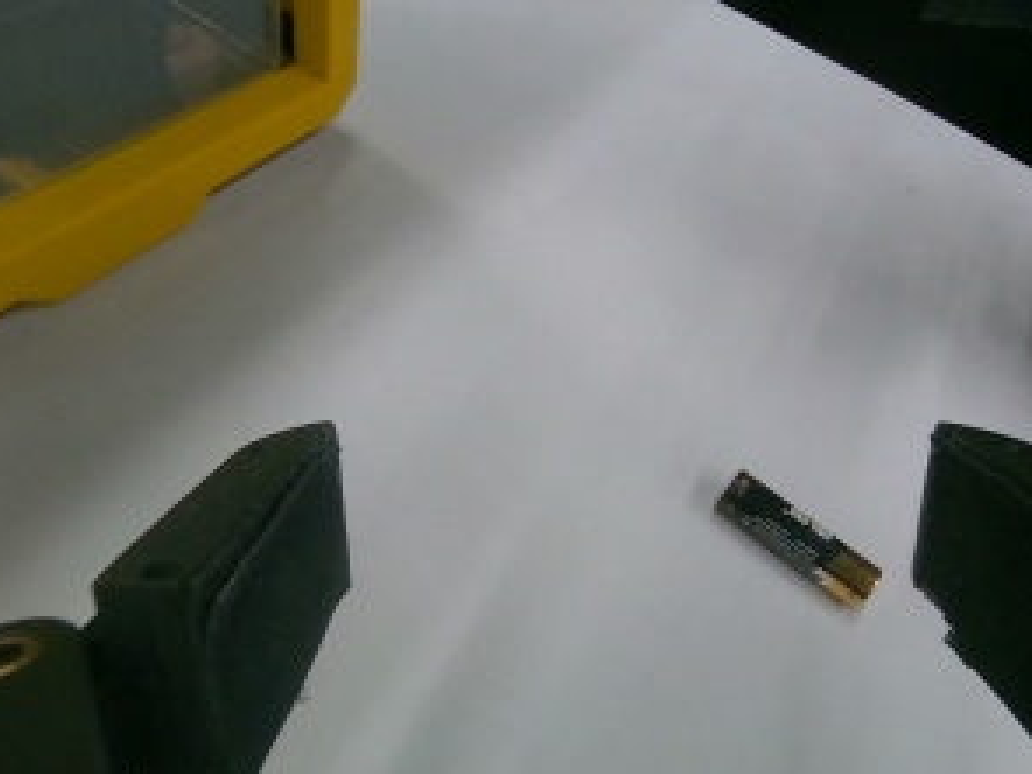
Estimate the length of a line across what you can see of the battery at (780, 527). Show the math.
Physical size ≈ 5.0 cm
Edges: (727, 487), (870, 594)
Apparent size = √((870 − 727)² + (594 − 487)²) = 179 px
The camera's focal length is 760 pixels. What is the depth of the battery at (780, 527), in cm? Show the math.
Distance = focal length × physical size ÷ apparent size = 760 × 5.0 ÷ 179 = 21.2 cm
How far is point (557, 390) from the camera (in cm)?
24.0
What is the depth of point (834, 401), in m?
0.27
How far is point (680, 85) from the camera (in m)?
0.36
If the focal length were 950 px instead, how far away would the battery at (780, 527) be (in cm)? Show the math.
Distance = focal length × physical size ÷ apparent size = 950 × 5.0 ÷ 179 = 26.5 cm
